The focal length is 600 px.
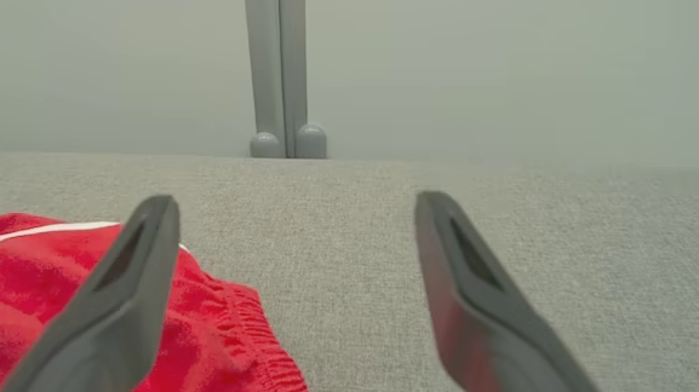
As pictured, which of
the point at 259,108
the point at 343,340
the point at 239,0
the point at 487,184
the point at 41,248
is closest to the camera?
the point at 41,248

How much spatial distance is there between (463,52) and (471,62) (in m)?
0.016

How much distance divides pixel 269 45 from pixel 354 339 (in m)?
0.491

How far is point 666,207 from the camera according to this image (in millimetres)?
394

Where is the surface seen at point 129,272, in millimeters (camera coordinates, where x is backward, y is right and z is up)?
(-84, -32, -11)

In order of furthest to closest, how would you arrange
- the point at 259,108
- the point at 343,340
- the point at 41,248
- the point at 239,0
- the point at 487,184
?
the point at 259,108 > the point at 239,0 > the point at 487,184 > the point at 343,340 > the point at 41,248

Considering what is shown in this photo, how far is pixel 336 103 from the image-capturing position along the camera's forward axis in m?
0.740

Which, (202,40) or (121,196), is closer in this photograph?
(121,196)

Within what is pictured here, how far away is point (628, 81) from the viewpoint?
28.69 inches

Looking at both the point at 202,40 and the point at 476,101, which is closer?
the point at 202,40

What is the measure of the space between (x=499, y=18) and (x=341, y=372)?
21.21 inches

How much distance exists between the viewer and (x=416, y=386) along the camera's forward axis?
25.2 cm

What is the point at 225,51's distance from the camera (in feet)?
2.254

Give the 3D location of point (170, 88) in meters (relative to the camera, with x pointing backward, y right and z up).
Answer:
(-0.710, -0.220, 0.132)

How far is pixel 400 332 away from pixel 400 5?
48.6 centimetres

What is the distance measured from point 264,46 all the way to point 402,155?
0.226m

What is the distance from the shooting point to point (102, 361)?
74 millimetres

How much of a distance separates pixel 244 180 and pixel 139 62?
0.368 m

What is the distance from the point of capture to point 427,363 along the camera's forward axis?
0.263m

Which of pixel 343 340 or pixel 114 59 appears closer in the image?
pixel 343 340

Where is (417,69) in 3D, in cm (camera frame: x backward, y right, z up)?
(-71.6, 8.1, 15.1)

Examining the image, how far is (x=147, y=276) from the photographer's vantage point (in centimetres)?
8.5

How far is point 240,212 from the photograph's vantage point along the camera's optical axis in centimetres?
36.2
